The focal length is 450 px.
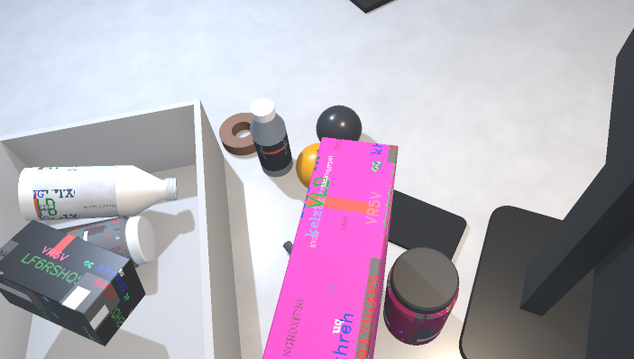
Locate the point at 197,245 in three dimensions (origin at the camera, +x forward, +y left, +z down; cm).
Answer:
(59.7, 15.8, 8.8)

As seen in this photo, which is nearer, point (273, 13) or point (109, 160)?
point (109, 160)

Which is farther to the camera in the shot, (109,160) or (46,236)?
(109,160)

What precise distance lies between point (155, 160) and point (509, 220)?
495mm

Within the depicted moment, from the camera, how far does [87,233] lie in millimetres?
544

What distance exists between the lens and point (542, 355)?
0.475 metres

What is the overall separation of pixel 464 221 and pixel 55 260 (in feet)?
1.547

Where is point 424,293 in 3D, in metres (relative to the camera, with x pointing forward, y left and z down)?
(0.414, -0.101, 0.107)

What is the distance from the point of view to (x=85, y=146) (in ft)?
1.994

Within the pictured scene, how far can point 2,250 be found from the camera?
0.456m

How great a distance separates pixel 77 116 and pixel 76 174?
0.259 meters

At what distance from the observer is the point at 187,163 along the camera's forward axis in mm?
673

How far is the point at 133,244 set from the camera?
21.27 inches

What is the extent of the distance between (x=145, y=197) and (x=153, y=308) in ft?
0.452

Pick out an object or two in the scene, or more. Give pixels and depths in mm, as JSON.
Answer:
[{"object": "jar", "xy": [419, 295], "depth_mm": 414}, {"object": "monitor", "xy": [620, 236], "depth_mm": 343}, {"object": "box", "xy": [66, 280], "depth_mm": 435}]

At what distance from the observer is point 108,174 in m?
0.555

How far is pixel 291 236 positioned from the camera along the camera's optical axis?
1.957 ft
